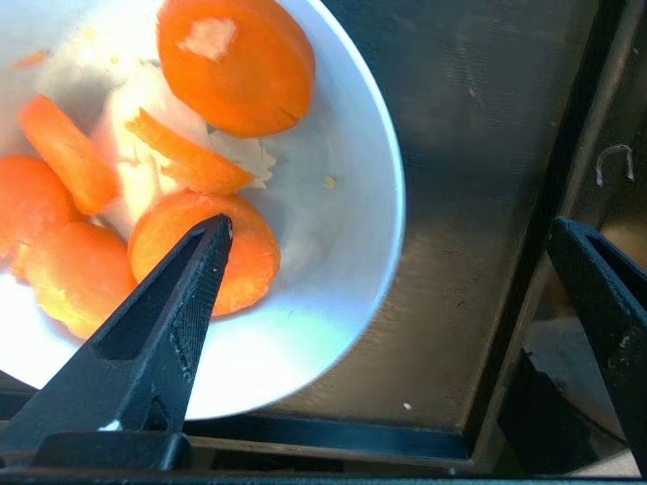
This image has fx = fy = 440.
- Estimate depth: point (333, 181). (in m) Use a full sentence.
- The distance from the camera to point (333, 181) comes out to 0.133 meters.
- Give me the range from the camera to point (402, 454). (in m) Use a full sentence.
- Point (402, 454) has a depth from the camera of 0.172 meters.
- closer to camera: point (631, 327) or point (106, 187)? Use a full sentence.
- When point (631, 327) and point (106, 187) are compared by distance to the camera, the closer is point (631, 327).
